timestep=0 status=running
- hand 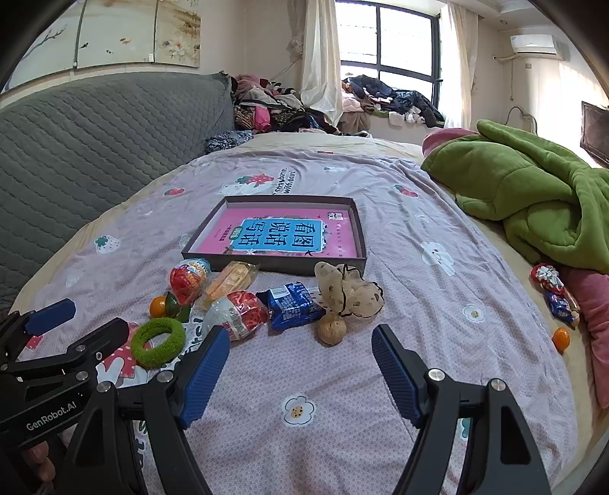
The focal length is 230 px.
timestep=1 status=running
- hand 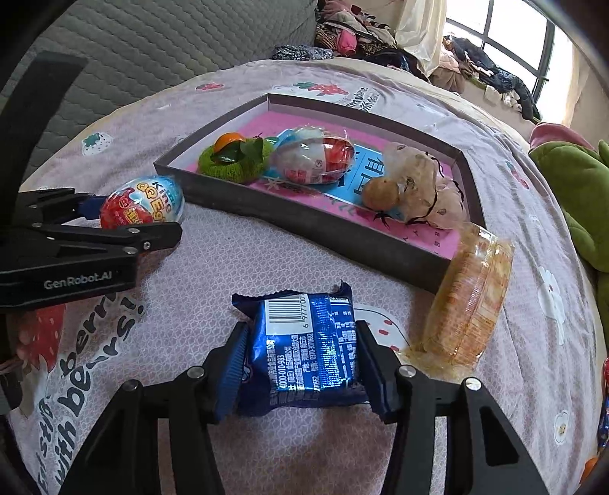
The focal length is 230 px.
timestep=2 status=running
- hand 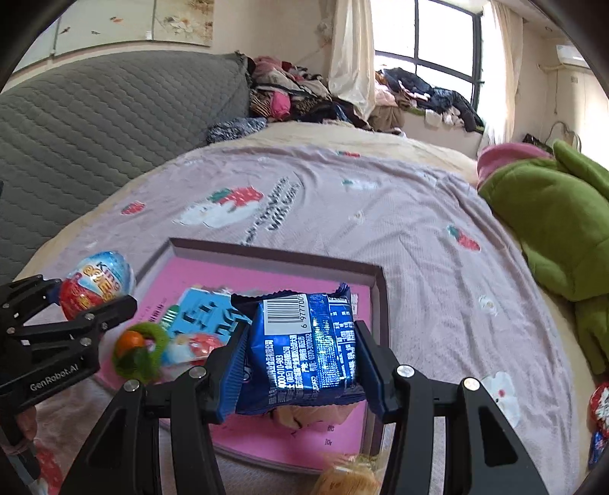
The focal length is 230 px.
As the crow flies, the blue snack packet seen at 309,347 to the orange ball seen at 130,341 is 192 mm.
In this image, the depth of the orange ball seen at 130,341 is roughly 175 mm.
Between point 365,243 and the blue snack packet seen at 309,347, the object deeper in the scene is point 365,243.
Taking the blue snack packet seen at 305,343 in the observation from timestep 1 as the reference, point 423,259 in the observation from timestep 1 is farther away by 39 mm.
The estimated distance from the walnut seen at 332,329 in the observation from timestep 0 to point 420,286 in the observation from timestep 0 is 170 mm.
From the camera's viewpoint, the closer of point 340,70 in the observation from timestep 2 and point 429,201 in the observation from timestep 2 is point 429,201 in the observation from timestep 2.
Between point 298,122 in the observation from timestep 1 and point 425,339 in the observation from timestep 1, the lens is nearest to point 425,339 in the observation from timestep 1.
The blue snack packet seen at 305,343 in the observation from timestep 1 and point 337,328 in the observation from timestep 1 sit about 17 mm from each other.
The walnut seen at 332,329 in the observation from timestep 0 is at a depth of 245 mm.
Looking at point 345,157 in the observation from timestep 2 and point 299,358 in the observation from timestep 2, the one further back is point 345,157 in the observation from timestep 2.
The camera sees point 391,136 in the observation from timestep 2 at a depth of 1123 mm.
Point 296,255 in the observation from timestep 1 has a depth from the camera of 158 mm.
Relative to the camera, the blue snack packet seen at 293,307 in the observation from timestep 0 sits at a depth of 263 mm.
